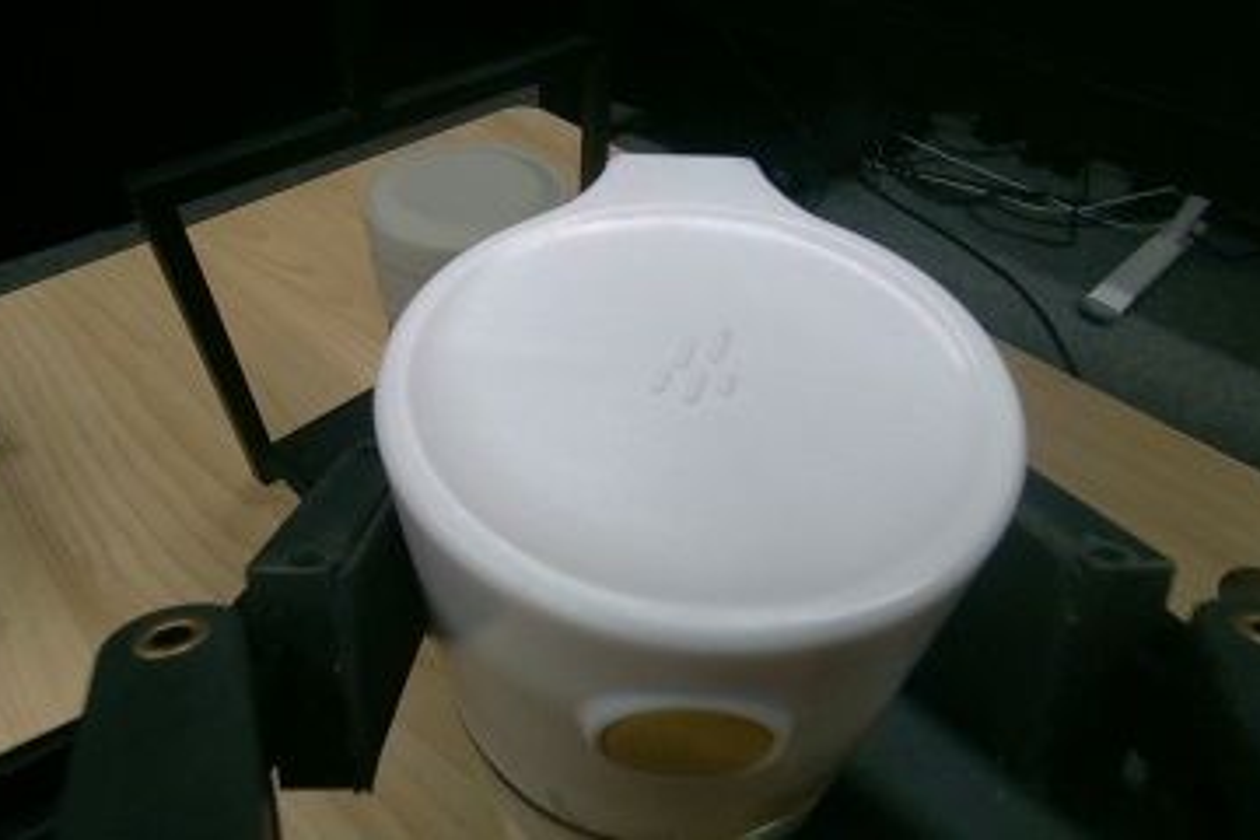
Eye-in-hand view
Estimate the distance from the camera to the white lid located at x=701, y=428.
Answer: Looks like 6.8cm.
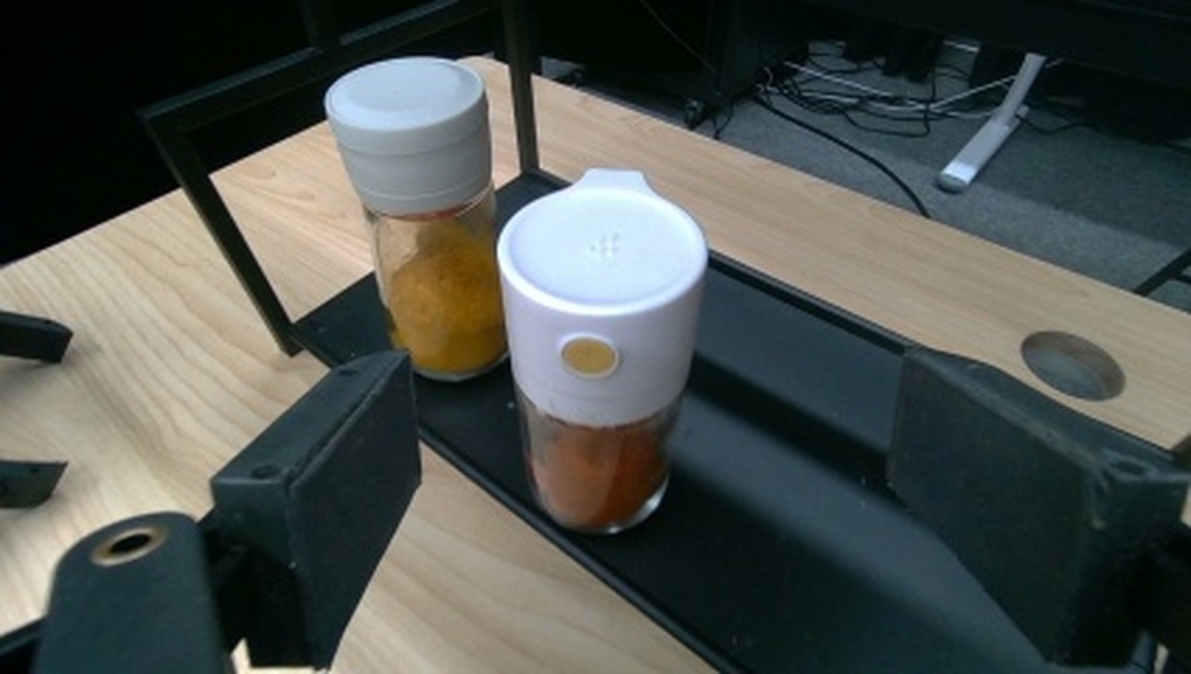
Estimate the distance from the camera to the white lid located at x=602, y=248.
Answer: Looks like 17.2cm.
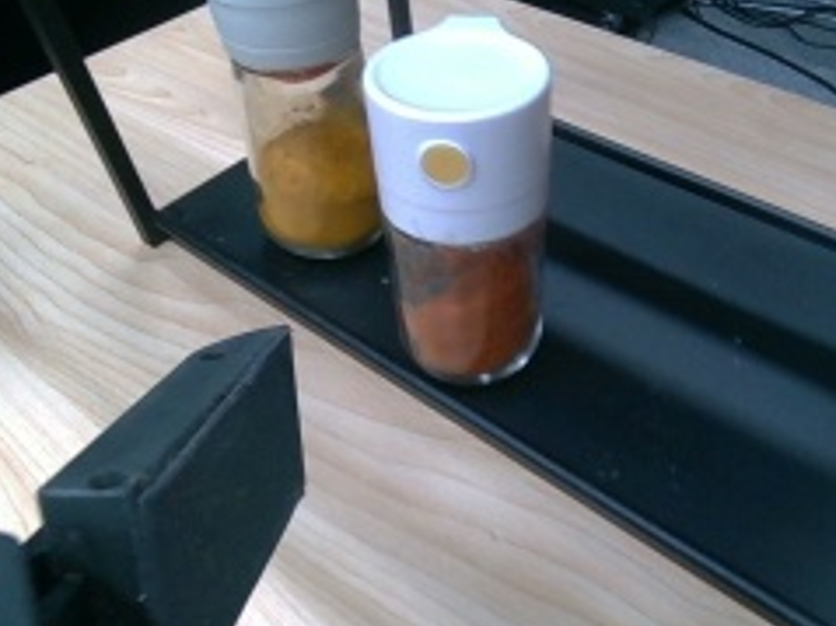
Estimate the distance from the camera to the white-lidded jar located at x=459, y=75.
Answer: Looks like 23.7cm.
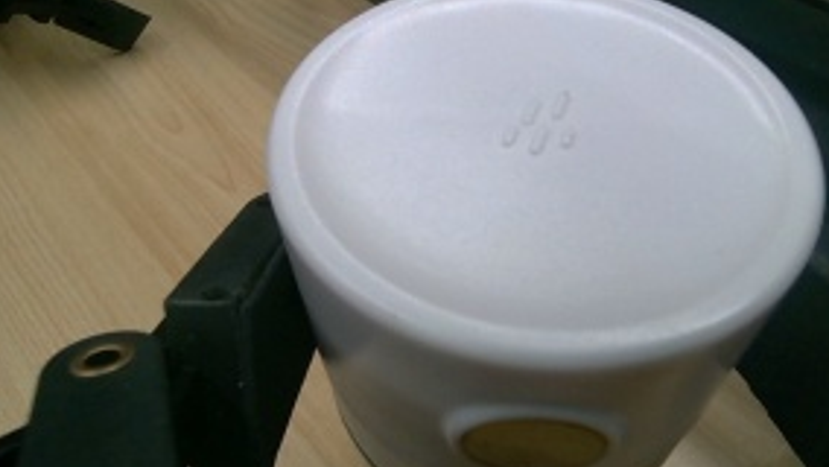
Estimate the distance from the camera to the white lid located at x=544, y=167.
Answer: Looks like 6.9cm.
